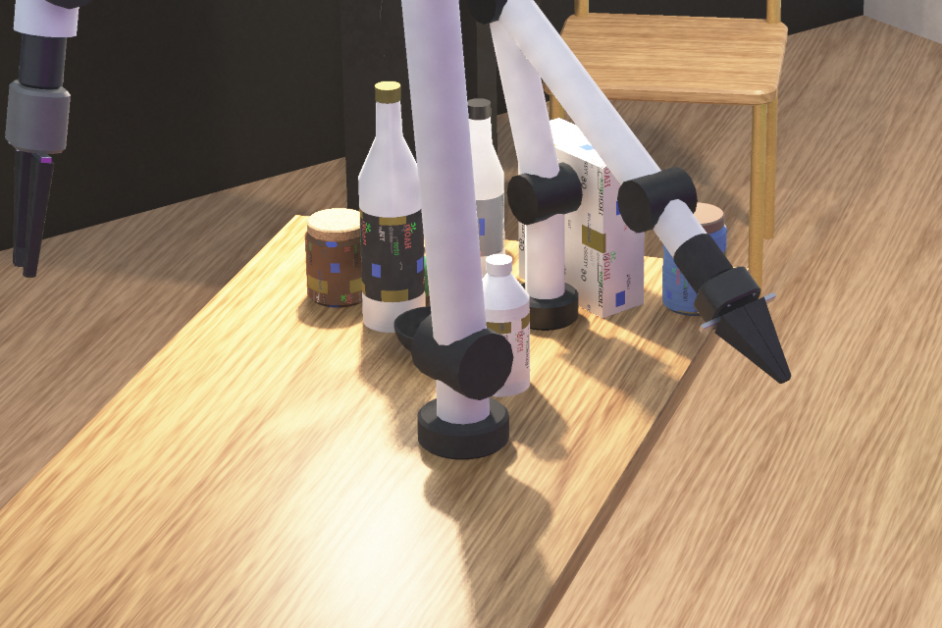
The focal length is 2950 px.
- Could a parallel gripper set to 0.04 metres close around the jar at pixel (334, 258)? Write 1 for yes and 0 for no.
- 0
